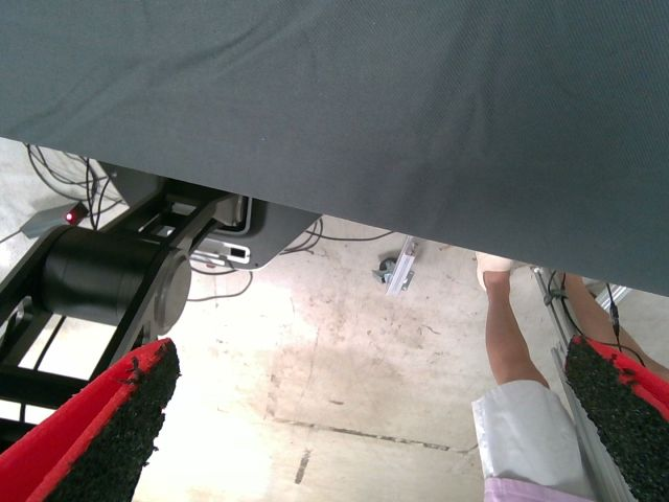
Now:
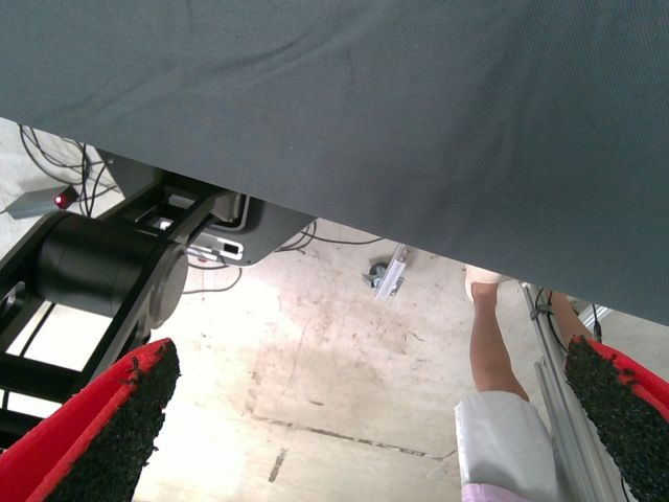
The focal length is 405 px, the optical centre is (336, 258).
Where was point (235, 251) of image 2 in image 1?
[242, 255]
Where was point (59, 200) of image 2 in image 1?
[69, 217]
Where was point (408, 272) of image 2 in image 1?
[418, 265]
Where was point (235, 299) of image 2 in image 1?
[248, 303]
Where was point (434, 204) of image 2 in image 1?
[412, 186]
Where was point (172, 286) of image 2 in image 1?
[176, 291]
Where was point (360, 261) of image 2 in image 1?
[369, 258]
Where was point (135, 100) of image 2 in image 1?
[104, 104]
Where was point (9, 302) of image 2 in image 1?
[19, 317]
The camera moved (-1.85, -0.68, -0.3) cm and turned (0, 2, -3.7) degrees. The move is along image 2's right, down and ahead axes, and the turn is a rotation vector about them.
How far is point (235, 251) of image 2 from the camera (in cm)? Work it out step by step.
Match in image 1: (242, 255)
Lens distortion: small
Corrected for the turn = (242, 255) rotated by (0, -2, 3.7) degrees = (227, 248)
Disparity in x = 227 − 235 = -8 px, too small to triangulate
Estimated depth ≈ 101.4 cm
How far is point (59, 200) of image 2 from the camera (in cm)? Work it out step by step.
Match in image 1: (69, 217)
Lens distortion: small
Corrected for the turn = (69, 217) rotated by (0, -2, 3.7) degrees = (52, 198)
Disparity in x = 52 − 59 = -7 px, too small to triangulate
Estimated depth ≈ 125.5 cm
